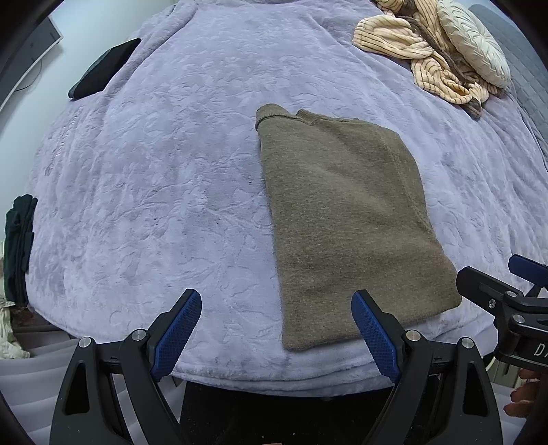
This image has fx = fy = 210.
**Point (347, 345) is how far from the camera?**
20.6 cm

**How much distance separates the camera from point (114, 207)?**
26.1 cm

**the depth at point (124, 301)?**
21.6 cm

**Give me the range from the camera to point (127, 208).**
26.0 cm

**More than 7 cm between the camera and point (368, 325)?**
yes

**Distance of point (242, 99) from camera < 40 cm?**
yes

